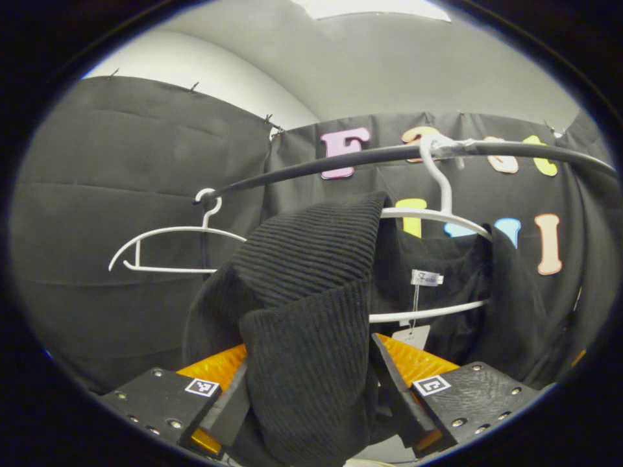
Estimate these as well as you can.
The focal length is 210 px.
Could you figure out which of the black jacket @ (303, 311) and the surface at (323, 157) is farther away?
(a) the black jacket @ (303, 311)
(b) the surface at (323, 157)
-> b
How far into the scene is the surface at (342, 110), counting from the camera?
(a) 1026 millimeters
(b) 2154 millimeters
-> b
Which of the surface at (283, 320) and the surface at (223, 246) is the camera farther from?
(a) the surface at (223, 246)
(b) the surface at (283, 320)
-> a
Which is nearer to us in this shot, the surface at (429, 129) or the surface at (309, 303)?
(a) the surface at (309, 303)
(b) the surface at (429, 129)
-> a
